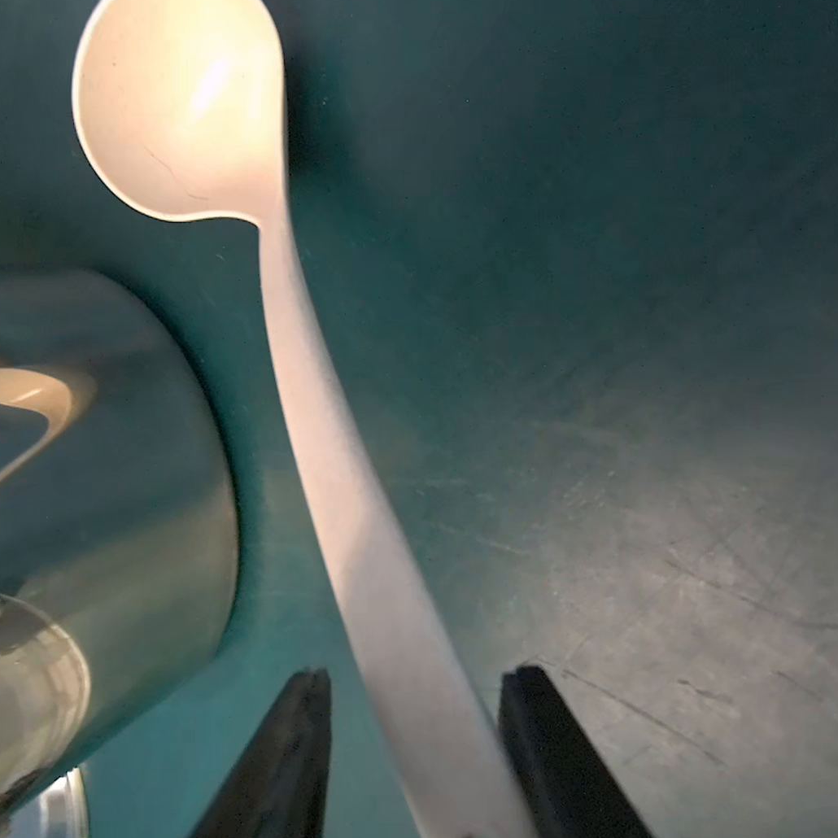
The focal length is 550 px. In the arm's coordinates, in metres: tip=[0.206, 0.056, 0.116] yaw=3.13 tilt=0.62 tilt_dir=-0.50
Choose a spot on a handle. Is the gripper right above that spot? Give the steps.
Handle: at (456, 774)
Where the gripper would land: (581, 506)
Error right in the image ≈ 0.017 m (measured parallel to the ground, though from here the point appears left of the landing spot)
Error up in the image ≈ 0.006 m (measured parallel to the ground, though from here the point appears below the landing spot)
Image right, in the arm's axes = (cos(yaw), sin(yaw)) = (cos(3.13), sin(3.13)) = (-1.000, 0.012)
Image up, in the arm's axes = (-sin(yaw), cos(yaw)) = (-0.012, -1.000)
Move = error right * image right + error up * image up = 0.017 * (-1.000, 0.012) + 0.006 * (-0.012, -1.000) = (-0.017, -0.006) m
New position = tip + move = (0.206, 0.056) + (-0.017, -0.006) = (0.189, 0.050) m
Length of the move = sqrt((-0.017)^2 + (-0.006)^2) = 0.018 m
Lined up (within 0.02 m)? 0.018 < 0.02, so yes
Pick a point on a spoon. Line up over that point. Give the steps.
Spoon: at (179, 66)
Where the gripper would land: (581, 506)
Error right in the image ≈ -0.150 m
Error up in the image ≈ 0.144 m
Image right, in the arm's axes = (cos(yaw), sin(yaw)) = (cos(3.13), sin(3.13)) = (-1.000, 0.012)
Image up, in the arm's axes = (-sin(yaw), cos(yaw)) = (-0.012, -1.000)
Move = error right * image right + error up * image up = -0.150 * (-1.000, 0.012) + 0.144 * (-0.012, -1.000) = (0.148, -0.146) m
New position = tip + move = (0.206, 0.056) + (0.148, -0.146) = (0.354, -0.090) m
Length of the move = sqrt(0.148^2 + (-0.146)^2) = 0.208 m
Lined up before the move (within 0.02 m)? 0.208 >= 0.02, so no
